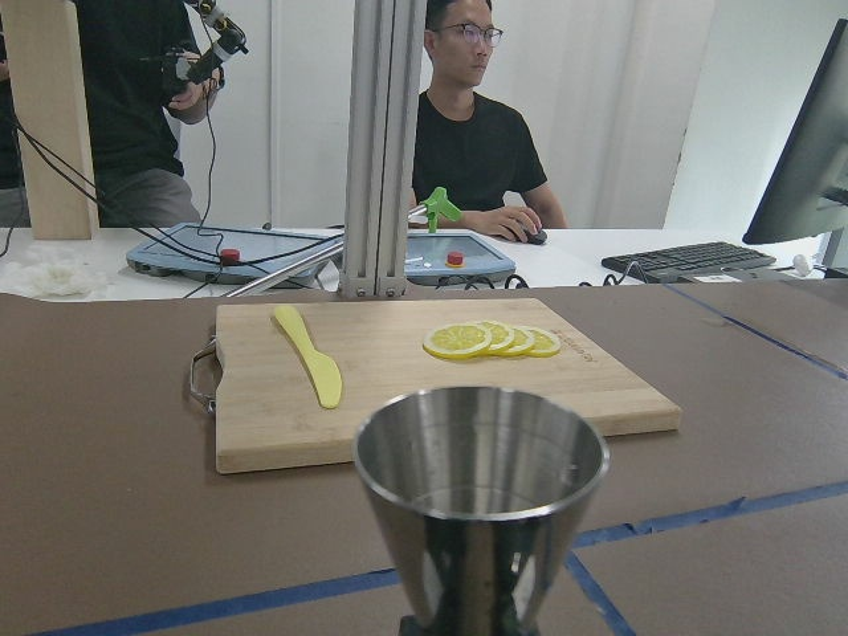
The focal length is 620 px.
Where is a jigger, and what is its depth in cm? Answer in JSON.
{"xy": [481, 476], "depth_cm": 21.7}
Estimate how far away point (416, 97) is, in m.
0.592
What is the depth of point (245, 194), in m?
2.435
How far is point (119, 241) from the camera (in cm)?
110.8
